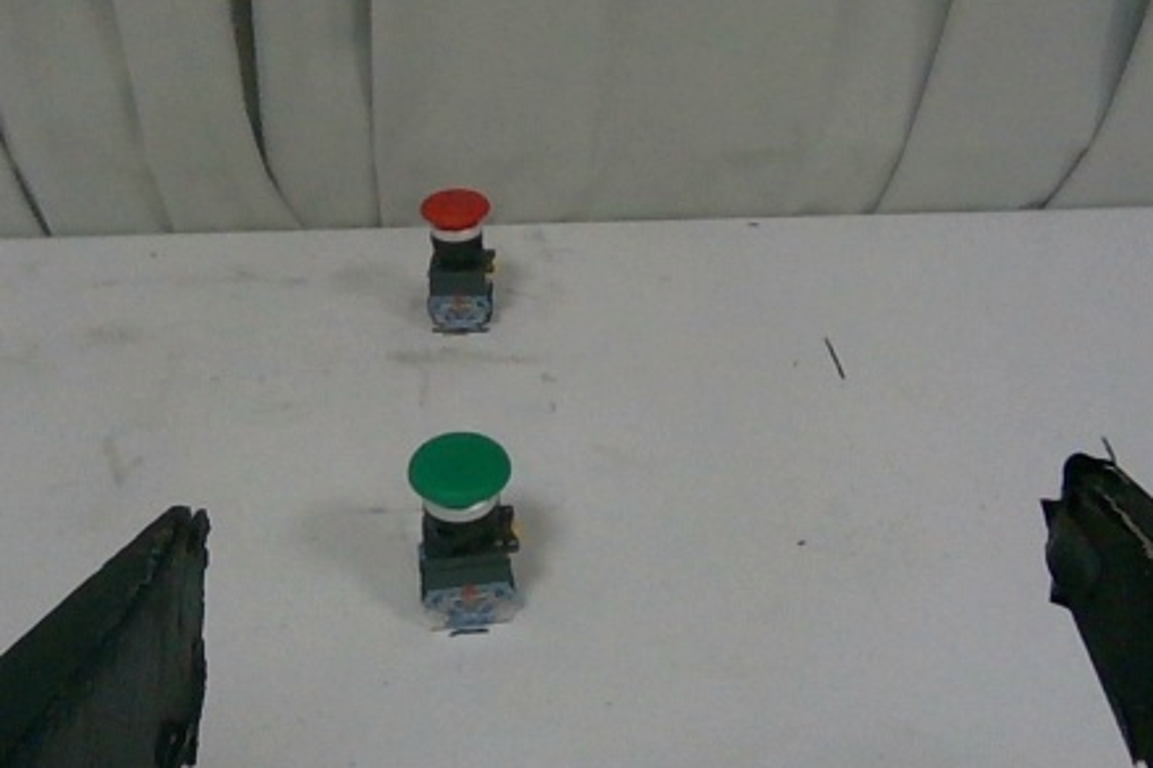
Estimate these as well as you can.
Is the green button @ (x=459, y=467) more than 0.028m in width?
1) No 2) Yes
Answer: 2
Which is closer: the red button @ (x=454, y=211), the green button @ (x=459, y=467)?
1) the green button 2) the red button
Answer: 1
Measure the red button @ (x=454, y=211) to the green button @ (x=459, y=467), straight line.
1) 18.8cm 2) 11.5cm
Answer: 1
